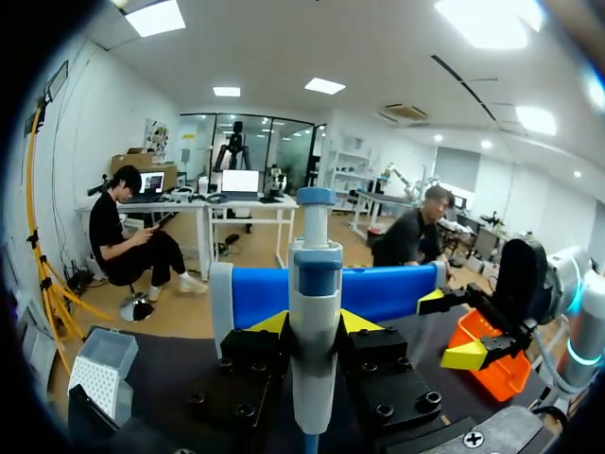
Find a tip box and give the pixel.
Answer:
[105, 374]

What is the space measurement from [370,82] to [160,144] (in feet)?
14.274

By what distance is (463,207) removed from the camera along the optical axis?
4179 mm

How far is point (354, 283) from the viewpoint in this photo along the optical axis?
206 mm

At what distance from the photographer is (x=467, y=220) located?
3988 millimetres

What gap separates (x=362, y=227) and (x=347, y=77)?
280.2cm

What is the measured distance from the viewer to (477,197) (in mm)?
3845

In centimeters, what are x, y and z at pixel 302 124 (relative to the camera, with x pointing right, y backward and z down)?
(-26.2, -517.0, -325.8)

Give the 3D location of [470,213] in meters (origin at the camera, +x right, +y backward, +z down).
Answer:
(4.189, -4.082, -0.624)

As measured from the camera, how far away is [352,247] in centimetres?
297.9

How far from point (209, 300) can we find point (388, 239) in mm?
1500

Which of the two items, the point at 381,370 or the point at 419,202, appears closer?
the point at 381,370

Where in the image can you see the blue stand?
(388, 292)

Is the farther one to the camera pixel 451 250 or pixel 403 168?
pixel 403 168

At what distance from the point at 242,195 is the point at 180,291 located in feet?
3.412

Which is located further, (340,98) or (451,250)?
(340,98)

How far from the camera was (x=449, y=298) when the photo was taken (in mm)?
201

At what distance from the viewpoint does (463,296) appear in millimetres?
195

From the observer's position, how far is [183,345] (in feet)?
1.047
